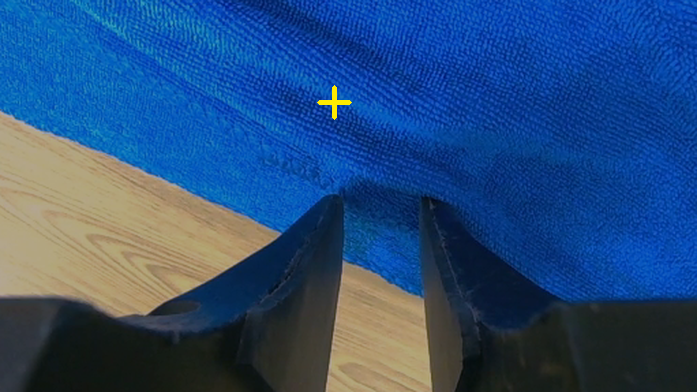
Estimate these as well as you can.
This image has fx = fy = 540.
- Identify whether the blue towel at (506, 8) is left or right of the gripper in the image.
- right
